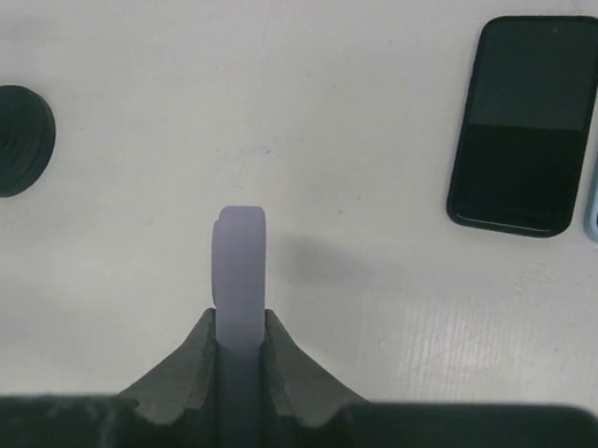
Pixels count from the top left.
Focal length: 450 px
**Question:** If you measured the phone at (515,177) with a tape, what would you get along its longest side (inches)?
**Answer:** 6.0

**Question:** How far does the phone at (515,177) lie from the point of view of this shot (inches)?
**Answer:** 11.8

